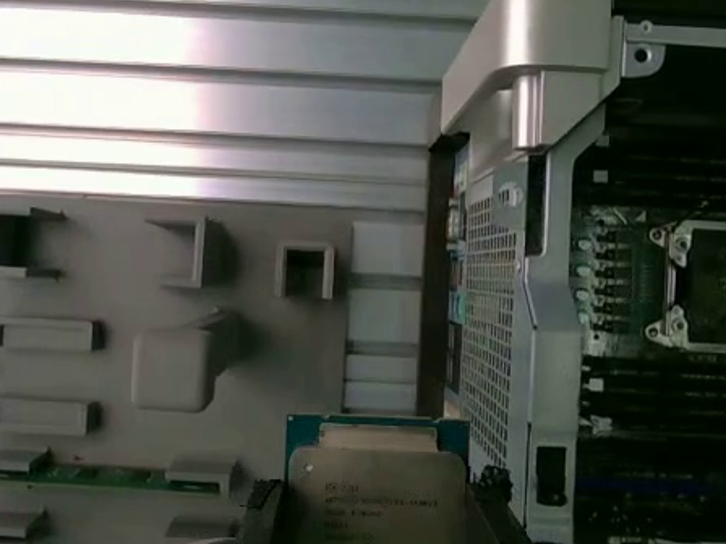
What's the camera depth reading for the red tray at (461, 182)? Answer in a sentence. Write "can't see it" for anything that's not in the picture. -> can't see it
